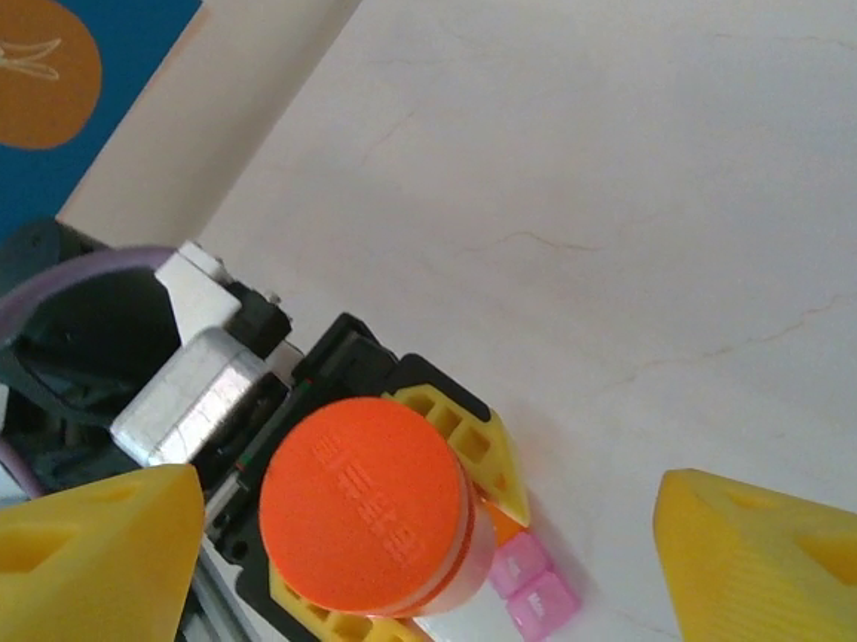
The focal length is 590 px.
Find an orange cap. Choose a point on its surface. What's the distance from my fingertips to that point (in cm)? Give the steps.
Where the fingertips would meet: pixel (428, 494), depth ≈ 9.4 cm
Orange cap: pixel (366, 511), depth ≈ 13.6 cm
Forward = object depth - fingertip depth = 13.6 - 9.4 = 4.2 cm
Right of the fingertips ≈ -1.4 cm
Down from the fingertips ≈ 1.9 cm
Total distance = sqrt(forward^2 + right^2 + down^2) = sqrt(4.2^2 + (-1.4)^2 + 1.9^2) = 4.8 cm
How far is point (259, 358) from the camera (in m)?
0.170
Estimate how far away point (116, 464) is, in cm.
27.7
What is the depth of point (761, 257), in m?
0.397
